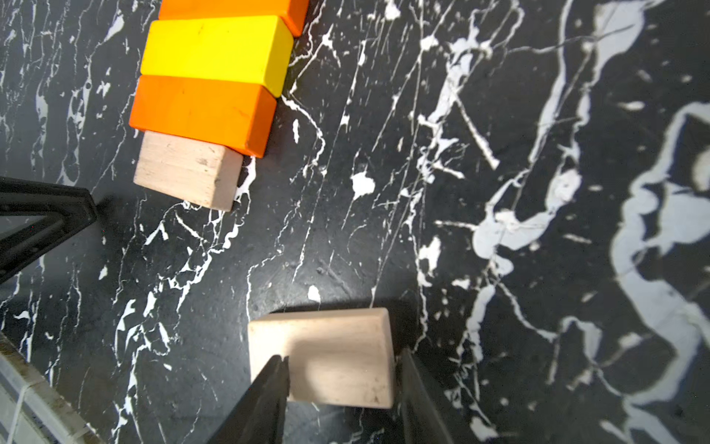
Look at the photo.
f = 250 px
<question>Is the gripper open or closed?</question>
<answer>The gripper is open, with its fingers apart.</answer>
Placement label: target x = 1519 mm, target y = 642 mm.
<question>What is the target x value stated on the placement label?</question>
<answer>1519 mm</answer>
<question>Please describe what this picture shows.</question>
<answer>The picture shows a gripper's dark fingers at a plain block on a black surface with white marbled streaks, with a row of orange, yellow and plain blocks further away.</answer>
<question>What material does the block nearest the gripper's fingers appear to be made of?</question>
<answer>Unpainted, light-coloured wood</answer>
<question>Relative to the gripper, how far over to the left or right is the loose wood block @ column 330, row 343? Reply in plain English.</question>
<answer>It's 0.6 centimetres to the left.</answer>
